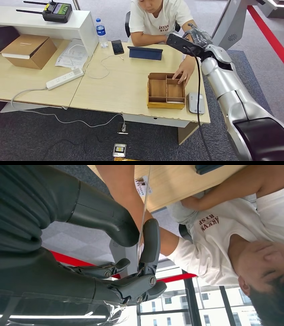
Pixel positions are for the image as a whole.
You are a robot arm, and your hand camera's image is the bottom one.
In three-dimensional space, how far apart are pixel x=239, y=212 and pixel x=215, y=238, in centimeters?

14.4 cm

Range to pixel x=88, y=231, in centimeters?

197.0 cm

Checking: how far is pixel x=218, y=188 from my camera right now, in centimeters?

51.5 cm

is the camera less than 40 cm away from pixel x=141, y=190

nope

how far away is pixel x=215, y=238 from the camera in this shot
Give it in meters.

0.560 m

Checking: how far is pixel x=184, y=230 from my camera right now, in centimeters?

92.5 cm

